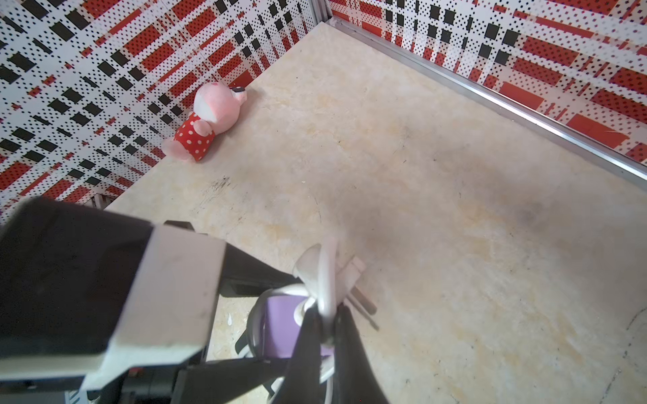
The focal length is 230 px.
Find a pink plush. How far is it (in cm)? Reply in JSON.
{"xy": [219, 101], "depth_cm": 47.5}
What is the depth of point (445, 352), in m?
0.28
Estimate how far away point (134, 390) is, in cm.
10.0
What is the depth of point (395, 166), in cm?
39.7
